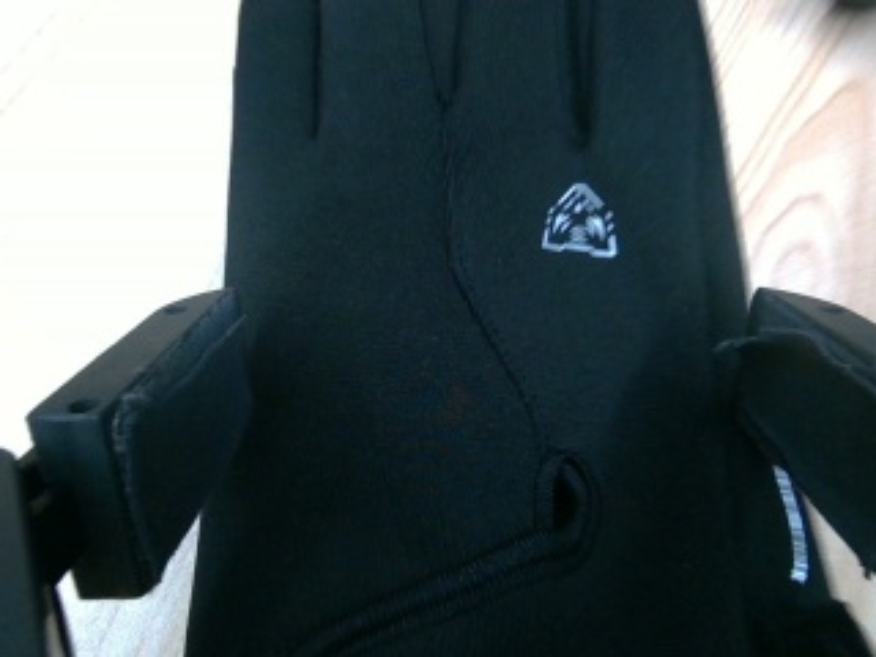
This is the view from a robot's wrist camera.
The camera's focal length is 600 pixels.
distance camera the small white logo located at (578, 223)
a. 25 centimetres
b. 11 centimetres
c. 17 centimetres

b. 11 centimetres

